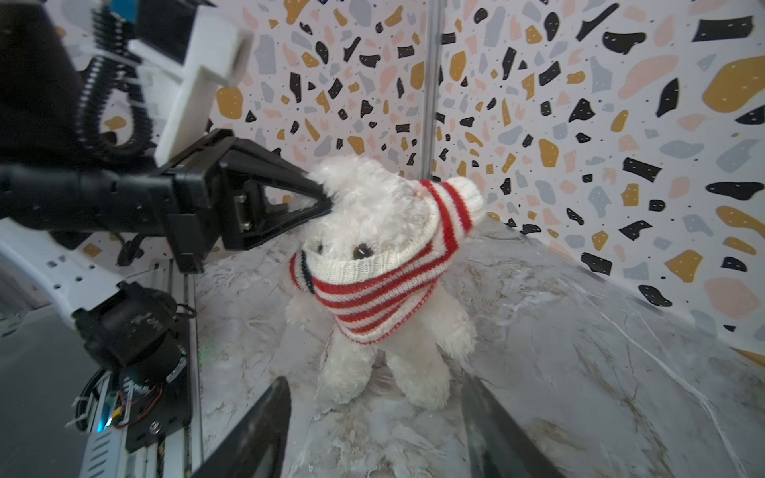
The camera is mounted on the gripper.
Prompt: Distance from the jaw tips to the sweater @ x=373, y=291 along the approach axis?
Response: About 9.5 cm

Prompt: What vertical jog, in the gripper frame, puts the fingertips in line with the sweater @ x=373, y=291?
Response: Down 3.3 cm

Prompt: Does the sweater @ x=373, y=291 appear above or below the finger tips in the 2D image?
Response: Above

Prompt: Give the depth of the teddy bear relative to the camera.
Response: About 18.7 cm

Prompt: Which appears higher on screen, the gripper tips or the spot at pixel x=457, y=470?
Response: The gripper tips

